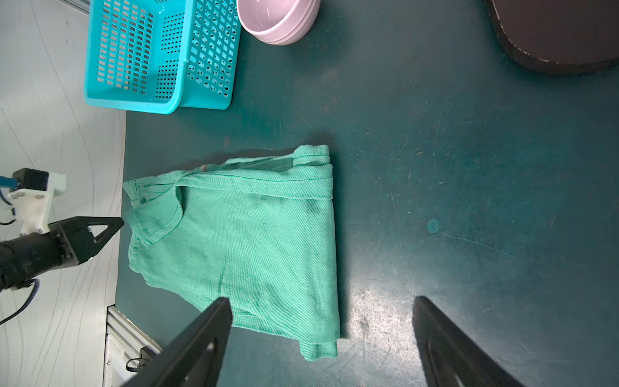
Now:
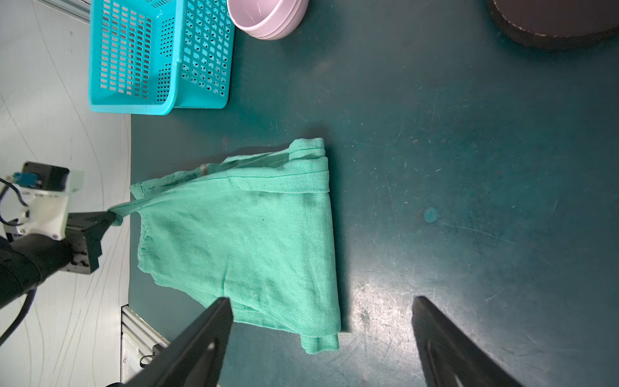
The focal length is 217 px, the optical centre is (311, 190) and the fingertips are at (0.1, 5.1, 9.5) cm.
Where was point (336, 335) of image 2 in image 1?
[335, 342]
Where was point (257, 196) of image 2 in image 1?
[258, 199]
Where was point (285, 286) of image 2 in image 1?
[285, 291]
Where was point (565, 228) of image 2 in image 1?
[562, 244]
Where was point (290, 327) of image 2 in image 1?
[289, 333]
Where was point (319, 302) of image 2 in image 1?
[320, 308]
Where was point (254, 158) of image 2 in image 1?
[257, 161]
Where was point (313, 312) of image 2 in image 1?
[313, 318]
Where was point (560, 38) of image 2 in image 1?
[562, 65]
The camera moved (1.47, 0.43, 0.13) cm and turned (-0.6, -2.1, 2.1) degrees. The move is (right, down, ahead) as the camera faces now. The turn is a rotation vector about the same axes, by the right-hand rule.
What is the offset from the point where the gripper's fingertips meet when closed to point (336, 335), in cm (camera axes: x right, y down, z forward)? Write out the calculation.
Match in image 1: (335, 342)
Lens distortion: small
With the camera's turn undone = (335, 342) rotated by (0.6, 2.1, -2.1) degrees = (348, 338)
Disparity in x = 348 - 336 = 12 px
Pixels from centre = 348 - 311 = 37 px
Depth = (focal length · move right - pixels from centre · move ahead) / disparity = (217 · 1.47 - 37 · 0.13) / 12 = (318.99 - 4.81) / 12 = 314.18 / 12 = 26.2 cm
Right of the camera ≈ 3.0 cm
Down from the camera ≈ 16.3 cm
From the fingertips = (right, down, depth) - fingertips = (3.0, 16.3, 26.2) - (0.1, 5.1, 9.5) = (2.9, 11.2, 16.7) cm
Is that point where the fingertips would close? no
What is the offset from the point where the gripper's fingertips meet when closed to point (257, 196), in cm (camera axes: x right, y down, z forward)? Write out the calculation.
Match in image 1: (258, 199)
Lens distortion: small
With the camera's turn undone = (258, 199) rotated by (0.6, 2.1, -2.1) degrees = (267, 198)
Disparity in x = 267 - 257 = 10 px
Pixels from centre = 267 - 311 = -44 px
Depth = (focal length · move right - pixels from centre · move ahead) / disparity = (217 · 1.47 - (-44) · 0.13) / 10 = (318.99 - (-5.72)) / 10 = 324.71 / 10 = 32.5 cm
Right of the camera = (x - centre x) · depth / focal length = (257 - 311) · 32.5 / 217 = -8.1 cm
Down from the camera = (y - centre y) · depth / focal length = (196 - 190) · 32.5 / 217 = 0.9 cm
From the fingertips = (right, down, depth) - fingertips = (-8.1, 0.9, 32.5) - (0.1, 5.1, 9.5) = (-8.2, -4.2, 23.0) cm
Is that point where the fingertips would close? no
